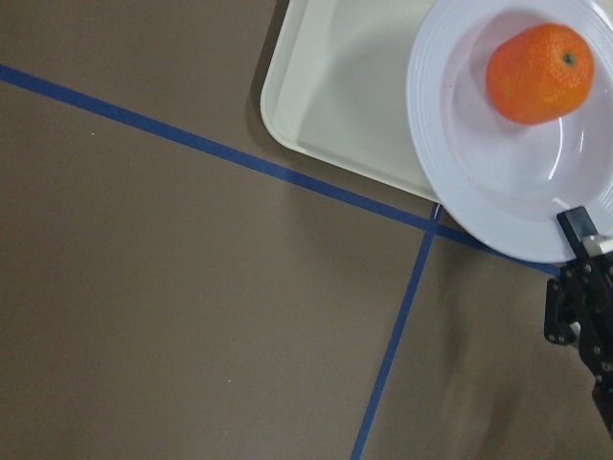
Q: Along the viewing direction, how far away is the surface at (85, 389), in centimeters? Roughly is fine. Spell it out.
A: thirty-three centimetres
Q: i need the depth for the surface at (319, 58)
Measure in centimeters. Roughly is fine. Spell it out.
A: thirty-six centimetres
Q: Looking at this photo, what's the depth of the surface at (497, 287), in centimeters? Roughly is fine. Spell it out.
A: forty-four centimetres
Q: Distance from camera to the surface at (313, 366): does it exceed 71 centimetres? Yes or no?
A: no
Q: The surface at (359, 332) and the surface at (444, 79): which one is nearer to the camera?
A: the surface at (444, 79)
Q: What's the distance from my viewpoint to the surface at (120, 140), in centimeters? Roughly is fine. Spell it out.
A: thirty-two centimetres
